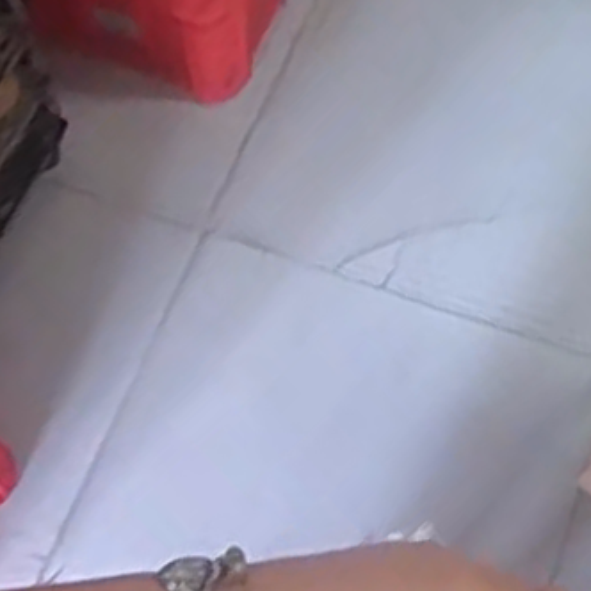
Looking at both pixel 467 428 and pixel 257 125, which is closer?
pixel 467 428

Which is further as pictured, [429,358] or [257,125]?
[257,125]

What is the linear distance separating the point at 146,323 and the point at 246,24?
1.399ft

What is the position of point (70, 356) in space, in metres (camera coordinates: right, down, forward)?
(-0.294, 0.081, 1.502)

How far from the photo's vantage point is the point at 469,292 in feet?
4.936

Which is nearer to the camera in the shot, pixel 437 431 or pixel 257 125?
pixel 437 431

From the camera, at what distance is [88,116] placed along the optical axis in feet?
5.353

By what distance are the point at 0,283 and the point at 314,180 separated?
1.467 ft

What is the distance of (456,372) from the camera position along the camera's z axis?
1457 millimetres

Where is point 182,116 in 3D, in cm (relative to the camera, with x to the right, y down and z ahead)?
(-16.4, -26.0, 169.2)

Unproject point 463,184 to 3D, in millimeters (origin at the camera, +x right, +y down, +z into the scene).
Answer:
(231, -152, 1562)

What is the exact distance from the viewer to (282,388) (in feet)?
4.844

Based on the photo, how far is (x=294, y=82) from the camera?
1669 mm

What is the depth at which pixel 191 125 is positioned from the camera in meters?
1.691

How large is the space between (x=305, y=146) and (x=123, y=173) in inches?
10.15

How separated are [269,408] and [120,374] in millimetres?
199

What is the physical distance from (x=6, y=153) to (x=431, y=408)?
625mm

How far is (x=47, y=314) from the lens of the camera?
153.7cm

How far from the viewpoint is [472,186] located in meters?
1.559

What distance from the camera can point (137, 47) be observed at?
1571mm

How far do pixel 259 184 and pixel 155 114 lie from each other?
20.6cm
